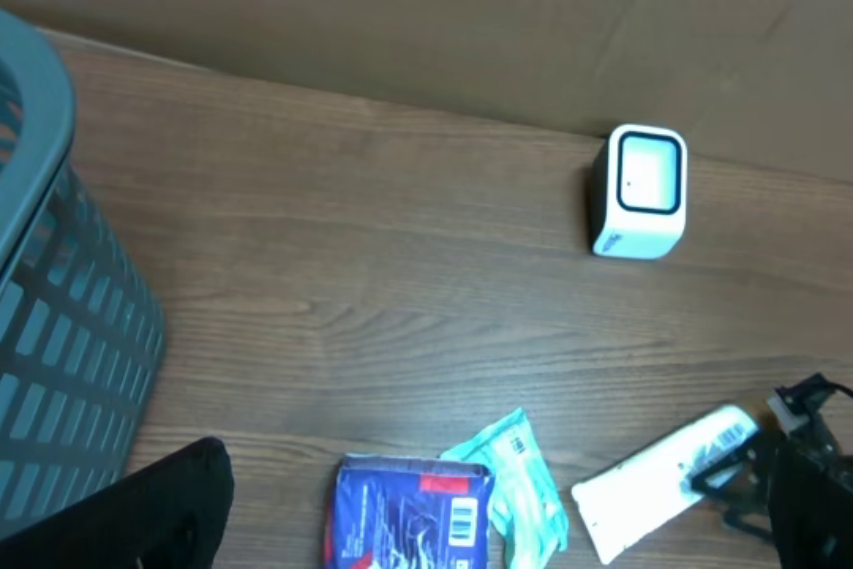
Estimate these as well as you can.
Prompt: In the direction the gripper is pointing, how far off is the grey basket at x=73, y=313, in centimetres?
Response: 17.7 centimetres.

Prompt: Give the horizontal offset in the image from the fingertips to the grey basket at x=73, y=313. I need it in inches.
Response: Left 9.3 inches.

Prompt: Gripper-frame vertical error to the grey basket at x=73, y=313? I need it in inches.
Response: Down 2.6 inches.

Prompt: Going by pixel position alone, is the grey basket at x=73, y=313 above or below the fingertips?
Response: Above.

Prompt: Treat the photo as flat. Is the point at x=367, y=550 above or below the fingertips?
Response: Below.

